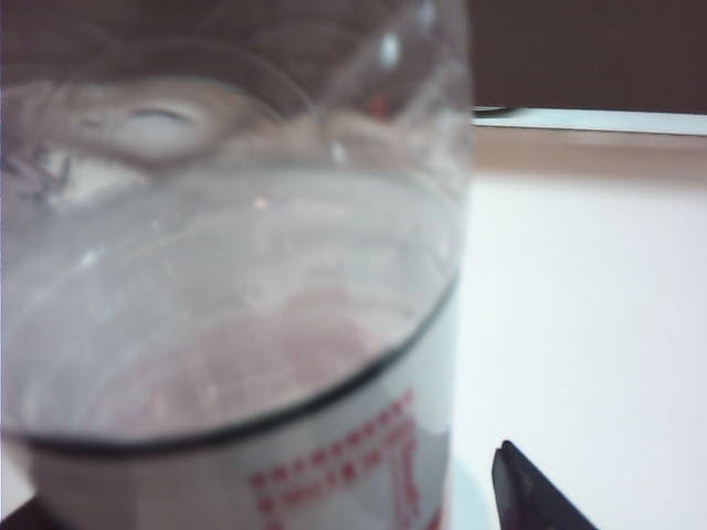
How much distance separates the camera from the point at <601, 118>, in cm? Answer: 46.0 centimetres
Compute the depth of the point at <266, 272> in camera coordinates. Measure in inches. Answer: 15.5 inches
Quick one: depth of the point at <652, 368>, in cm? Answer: 21.1 centimetres
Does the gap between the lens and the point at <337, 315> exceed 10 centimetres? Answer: yes
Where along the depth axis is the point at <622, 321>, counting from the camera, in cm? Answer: 23.6 centimetres
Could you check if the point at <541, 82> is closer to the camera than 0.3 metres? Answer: no
